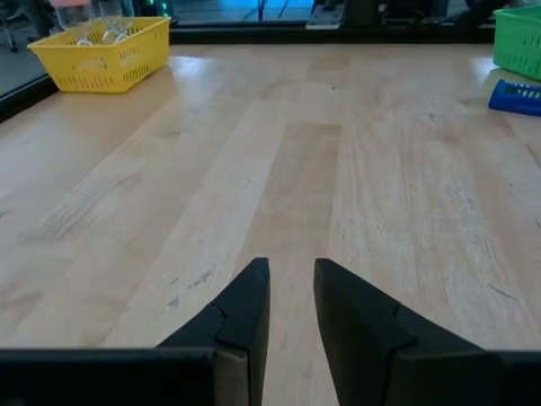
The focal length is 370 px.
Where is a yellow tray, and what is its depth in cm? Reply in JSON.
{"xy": [98, 68], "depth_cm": 40.7}
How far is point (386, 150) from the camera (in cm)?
28.6
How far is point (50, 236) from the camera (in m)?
0.227
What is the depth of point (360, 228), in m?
0.215
